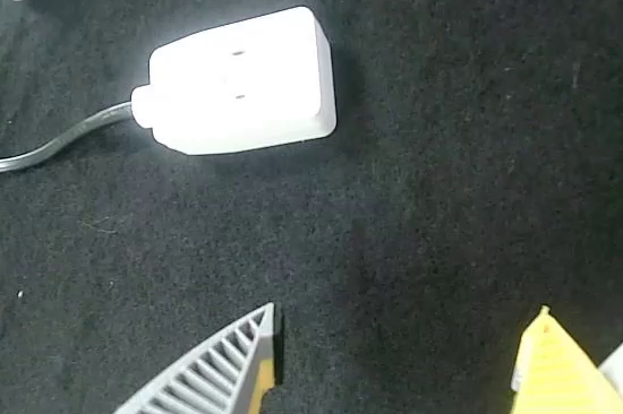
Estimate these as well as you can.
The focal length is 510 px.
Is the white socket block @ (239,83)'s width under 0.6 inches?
Nope.
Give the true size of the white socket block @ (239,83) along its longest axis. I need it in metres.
I'd say 0.051 metres.
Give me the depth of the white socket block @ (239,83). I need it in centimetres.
Depth: 11.6 centimetres.
